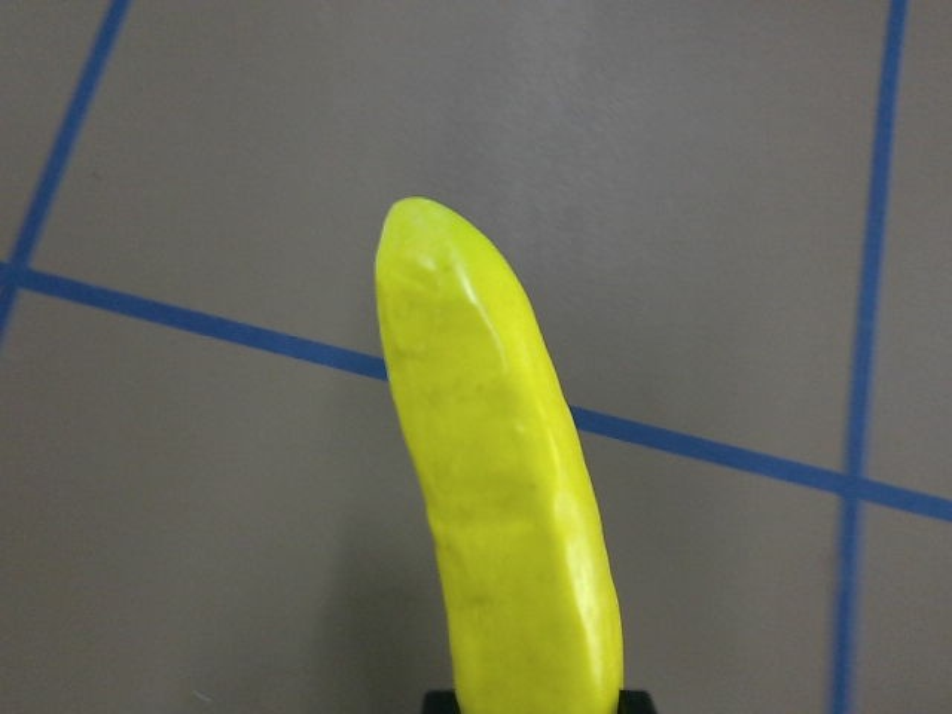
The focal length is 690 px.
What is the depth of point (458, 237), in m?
0.157
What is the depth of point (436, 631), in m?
0.300
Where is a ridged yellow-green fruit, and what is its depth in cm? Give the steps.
Pixel: (491, 438)
Opposite edges: (418, 475), (577, 441)
Size in pixels = sqrt((577 - 418)^2 + (475 - 441)^2) = 163 px
True size: about 3.8 cm
Depth = focal length * true size / size in pixels = 690 * 3.8 / 163 = 16.1 cm
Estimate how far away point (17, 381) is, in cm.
31.5
